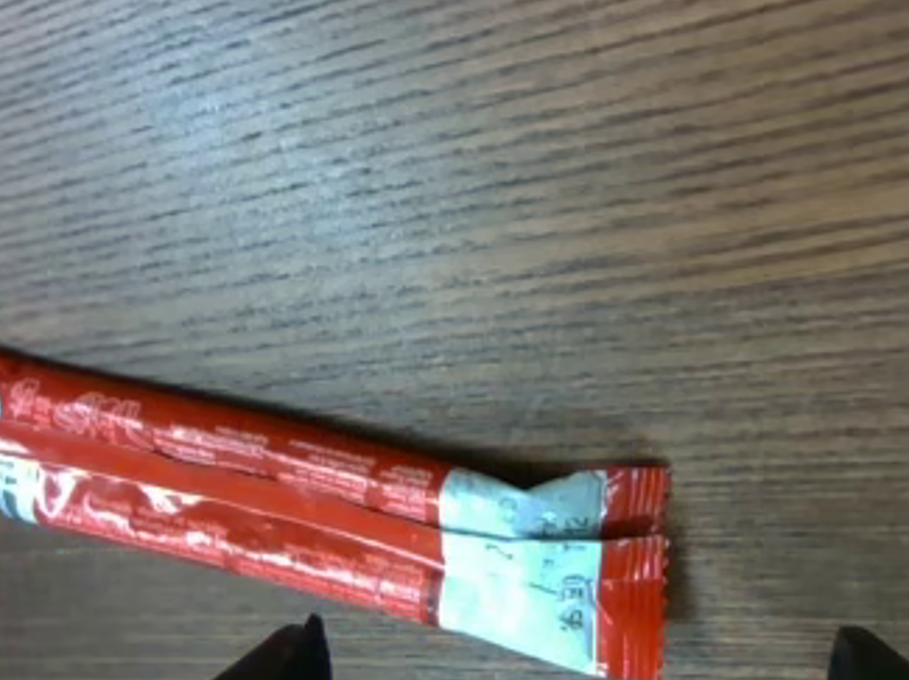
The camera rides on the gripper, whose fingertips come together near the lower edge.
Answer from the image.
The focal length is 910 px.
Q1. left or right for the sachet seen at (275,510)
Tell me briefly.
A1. Hmm, left.

